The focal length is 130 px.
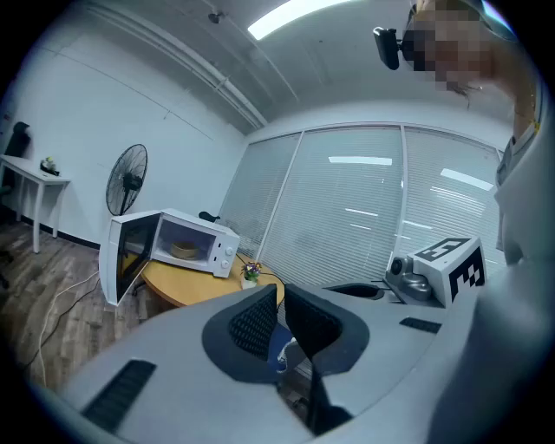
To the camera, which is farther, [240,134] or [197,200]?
[240,134]

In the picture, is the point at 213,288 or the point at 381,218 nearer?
the point at 213,288

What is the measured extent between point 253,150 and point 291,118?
2.593ft

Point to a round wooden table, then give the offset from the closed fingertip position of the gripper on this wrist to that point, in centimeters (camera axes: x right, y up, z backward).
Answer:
[186,286], offset (-39.1, -22.5, -34.2)

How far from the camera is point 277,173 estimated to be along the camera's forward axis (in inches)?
59.26

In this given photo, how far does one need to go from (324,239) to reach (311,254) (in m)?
0.160

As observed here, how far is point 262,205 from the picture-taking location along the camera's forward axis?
4.938 feet

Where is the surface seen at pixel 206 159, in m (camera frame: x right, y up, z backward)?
(-1.119, 0.960, -1.810)

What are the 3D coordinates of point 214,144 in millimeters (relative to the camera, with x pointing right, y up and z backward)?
(-1042, 1263, -1859)

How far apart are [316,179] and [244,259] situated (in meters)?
1.020

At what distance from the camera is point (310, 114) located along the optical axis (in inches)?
59.54

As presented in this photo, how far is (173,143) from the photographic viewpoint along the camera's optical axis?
4.588ft

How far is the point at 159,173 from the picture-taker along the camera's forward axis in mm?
1362

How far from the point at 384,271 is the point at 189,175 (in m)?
2.450

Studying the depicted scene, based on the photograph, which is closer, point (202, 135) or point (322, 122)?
point (322, 122)

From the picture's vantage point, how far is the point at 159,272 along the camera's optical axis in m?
0.436

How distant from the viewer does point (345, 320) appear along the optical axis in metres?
0.051

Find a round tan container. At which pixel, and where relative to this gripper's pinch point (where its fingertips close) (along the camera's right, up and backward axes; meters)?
(183, 251), offset (-0.488, -0.106, -0.463)

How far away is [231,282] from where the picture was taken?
2.151ft
